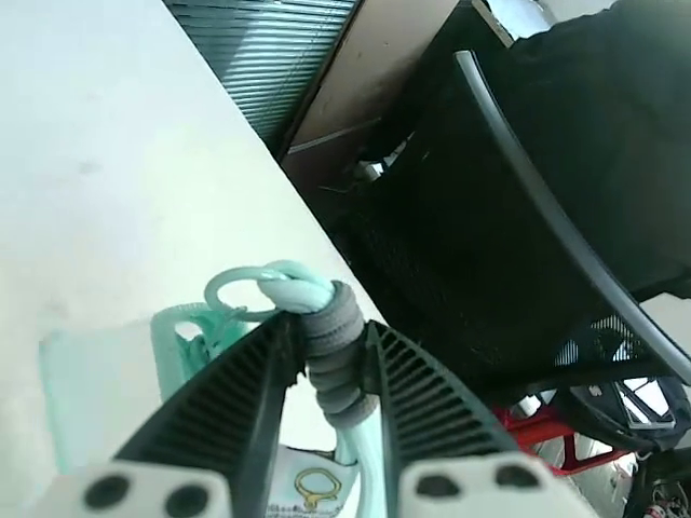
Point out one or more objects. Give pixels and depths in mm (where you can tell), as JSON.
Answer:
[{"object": "teal ring", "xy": [243, 292]}, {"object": "black chair", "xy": [518, 216], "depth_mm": 654}]

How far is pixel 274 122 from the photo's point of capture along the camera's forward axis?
4.088 ft

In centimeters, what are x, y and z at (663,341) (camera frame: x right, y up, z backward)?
(37.1, -9.9, -59.0)

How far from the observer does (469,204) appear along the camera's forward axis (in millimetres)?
717

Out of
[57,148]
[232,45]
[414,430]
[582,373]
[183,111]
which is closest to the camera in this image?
[414,430]

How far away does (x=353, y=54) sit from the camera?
3.878 ft

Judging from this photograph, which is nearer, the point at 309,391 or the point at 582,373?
the point at 309,391

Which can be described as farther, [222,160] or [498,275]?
[498,275]

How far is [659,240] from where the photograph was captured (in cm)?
61.8

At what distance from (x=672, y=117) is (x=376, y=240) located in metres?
0.464

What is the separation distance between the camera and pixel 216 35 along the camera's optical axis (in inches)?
34.54

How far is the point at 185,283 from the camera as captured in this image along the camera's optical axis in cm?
46.3

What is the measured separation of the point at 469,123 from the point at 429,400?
622mm

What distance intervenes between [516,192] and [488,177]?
46 millimetres

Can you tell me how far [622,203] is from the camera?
62.8 centimetres

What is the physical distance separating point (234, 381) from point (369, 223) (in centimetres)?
78.1

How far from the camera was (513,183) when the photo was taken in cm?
64.1

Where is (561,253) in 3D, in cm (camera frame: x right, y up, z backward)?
(26.1, 0.8, -62.0)
